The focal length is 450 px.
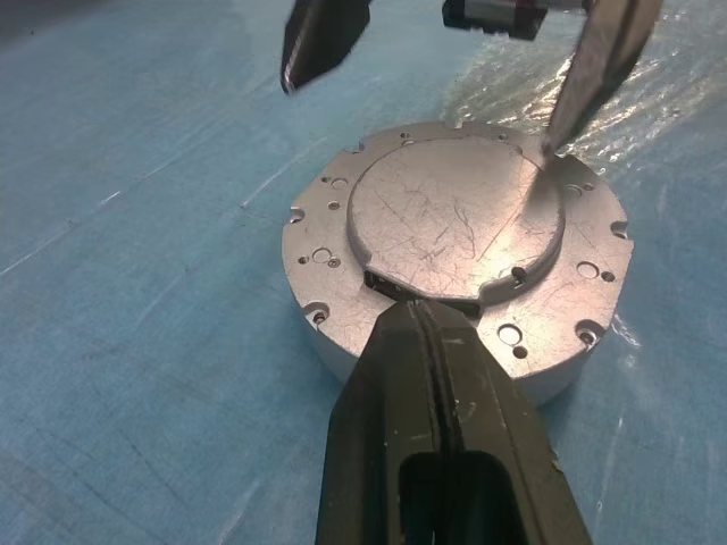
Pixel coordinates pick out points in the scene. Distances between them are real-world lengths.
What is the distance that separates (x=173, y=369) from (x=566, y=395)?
119 mm

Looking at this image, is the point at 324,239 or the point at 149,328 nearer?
the point at 324,239

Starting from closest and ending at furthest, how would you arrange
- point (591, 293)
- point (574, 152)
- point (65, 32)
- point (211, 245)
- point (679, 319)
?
point (591, 293), point (679, 319), point (211, 245), point (574, 152), point (65, 32)

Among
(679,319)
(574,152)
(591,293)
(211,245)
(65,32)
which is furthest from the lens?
(65,32)

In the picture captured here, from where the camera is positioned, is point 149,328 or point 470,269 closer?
point 470,269

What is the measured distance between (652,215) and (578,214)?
0.076 meters

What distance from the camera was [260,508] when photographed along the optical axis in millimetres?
113

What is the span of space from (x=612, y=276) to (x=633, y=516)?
0.192 ft

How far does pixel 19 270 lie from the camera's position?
0.176 m

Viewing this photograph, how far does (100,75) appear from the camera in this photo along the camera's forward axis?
11.74 inches

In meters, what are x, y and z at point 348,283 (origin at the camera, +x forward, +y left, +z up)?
(0.118, 0.005, -0.001)

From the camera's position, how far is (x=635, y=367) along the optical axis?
0.134 metres

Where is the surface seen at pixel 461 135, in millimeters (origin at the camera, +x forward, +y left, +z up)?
(147, -31, 47)

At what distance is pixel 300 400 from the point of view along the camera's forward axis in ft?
0.432

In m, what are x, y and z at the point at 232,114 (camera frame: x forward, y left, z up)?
(0.248, 0.075, 0.092)

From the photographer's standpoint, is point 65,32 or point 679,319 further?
point 65,32

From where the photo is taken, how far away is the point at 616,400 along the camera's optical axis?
0.128m

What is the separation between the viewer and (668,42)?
0.282 metres

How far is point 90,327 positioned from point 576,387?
0.160 metres

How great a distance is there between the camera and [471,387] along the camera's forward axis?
0.212ft

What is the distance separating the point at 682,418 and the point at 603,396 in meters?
0.020

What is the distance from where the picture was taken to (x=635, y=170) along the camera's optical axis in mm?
199
